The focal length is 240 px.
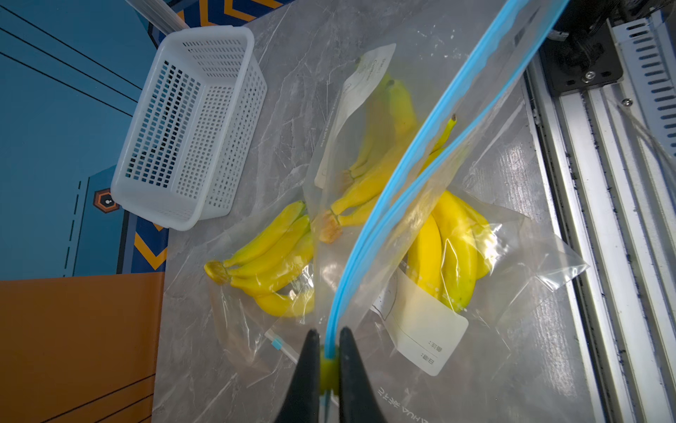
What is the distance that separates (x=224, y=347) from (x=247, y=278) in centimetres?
15.3

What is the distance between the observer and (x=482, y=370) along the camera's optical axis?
11.75 inches

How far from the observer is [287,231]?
395 millimetres

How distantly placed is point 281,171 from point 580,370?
19.26 inches

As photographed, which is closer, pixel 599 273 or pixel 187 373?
pixel 599 273

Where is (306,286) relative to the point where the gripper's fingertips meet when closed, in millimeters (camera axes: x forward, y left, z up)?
(284, 39, -67)

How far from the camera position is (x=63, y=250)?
16.07 inches

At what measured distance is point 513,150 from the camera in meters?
0.329

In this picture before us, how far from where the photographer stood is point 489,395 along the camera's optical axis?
0.292 metres

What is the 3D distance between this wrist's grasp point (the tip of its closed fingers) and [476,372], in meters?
0.312

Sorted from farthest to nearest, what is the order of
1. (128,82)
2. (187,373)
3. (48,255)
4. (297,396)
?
(128,82), (187,373), (48,255), (297,396)

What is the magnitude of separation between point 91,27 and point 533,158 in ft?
2.726

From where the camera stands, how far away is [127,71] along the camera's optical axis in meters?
0.539

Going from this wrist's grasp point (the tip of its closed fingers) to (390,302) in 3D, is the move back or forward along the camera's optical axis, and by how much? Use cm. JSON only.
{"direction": "forward", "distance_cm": 19.4}

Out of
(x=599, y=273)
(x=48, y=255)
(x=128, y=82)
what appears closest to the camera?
(x=599, y=273)

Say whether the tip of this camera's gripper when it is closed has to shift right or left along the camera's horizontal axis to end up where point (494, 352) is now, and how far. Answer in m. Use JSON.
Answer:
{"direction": "right", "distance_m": 0.205}

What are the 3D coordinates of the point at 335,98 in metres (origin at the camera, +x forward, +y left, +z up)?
(0.447, -0.008, 0.193)

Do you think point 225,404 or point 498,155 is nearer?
point 498,155

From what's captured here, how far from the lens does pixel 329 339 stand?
3.44 inches

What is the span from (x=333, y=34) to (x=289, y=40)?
105 mm

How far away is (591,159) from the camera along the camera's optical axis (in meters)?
0.298

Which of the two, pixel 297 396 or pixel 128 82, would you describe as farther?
pixel 128 82

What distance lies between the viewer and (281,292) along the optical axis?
0.391 metres

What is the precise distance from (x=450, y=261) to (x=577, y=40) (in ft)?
1.077

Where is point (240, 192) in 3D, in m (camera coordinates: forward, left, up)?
(0.491, 0.187, 0.028)

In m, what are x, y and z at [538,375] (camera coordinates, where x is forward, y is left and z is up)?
(0.280, -0.245, -0.185)

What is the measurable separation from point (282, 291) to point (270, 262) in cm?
4.9
